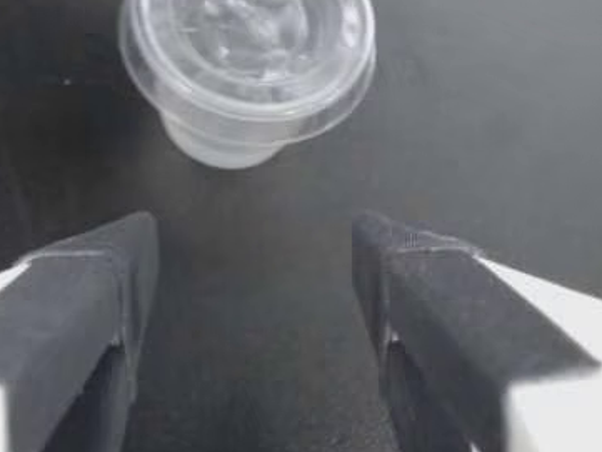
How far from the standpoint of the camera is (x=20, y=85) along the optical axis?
19.9cm

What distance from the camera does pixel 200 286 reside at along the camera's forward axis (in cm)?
19.1

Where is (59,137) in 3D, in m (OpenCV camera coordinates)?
(-0.045, -0.016, 0.196)

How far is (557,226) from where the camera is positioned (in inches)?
8.33

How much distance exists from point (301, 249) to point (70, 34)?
0.062 meters

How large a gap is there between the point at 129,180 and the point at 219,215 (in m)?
0.018

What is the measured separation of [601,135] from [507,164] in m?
0.023

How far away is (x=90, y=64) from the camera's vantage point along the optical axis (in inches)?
8.03

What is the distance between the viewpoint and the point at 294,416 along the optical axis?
0.186 meters

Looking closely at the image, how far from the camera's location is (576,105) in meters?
0.224

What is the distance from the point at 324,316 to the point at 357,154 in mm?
34

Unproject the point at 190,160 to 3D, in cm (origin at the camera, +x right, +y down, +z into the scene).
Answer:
(-2.1, -1.2, 20.0)

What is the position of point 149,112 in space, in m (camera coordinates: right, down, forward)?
(-0.029, -0.022, 0.202)

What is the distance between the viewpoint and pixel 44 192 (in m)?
0.191

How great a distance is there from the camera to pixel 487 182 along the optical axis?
0.696ft

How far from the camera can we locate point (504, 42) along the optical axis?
0.743 ft

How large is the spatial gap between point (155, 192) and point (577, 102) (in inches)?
3.62

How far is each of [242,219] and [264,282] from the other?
0.042 feet
